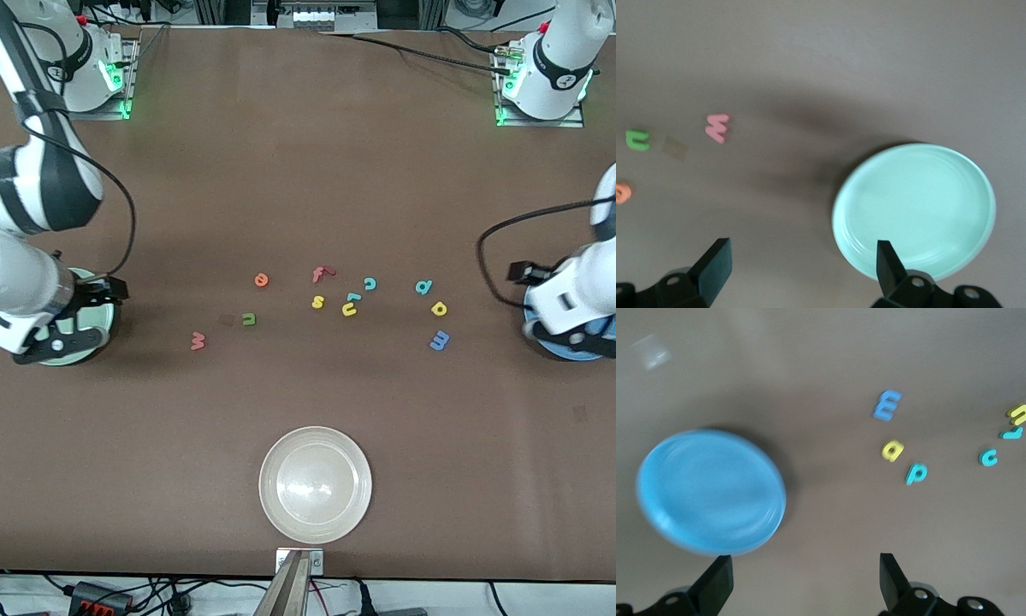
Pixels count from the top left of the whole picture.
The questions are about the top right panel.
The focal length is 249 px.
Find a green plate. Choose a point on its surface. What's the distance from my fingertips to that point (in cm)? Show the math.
Where the fingertips would meet: pixel (806, 245), depth ≈ 16.4 cm
Green plate: pixel (913, 211), depth ≈ 32.5 cm
Forward = object depth - fingertip depth = 32.5 - 16.4 = 16.1 cm
Right of the fingertips ≈ 13.0 cm
Down from the fingertips ≈ 1.5 cm
Total distance = √(forward² + right² + down²) = √(16.1² + 13.0² + 1.5²) = 20.7 cm
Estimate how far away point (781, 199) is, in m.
0.331
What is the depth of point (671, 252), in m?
0.363
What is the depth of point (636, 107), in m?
0.301
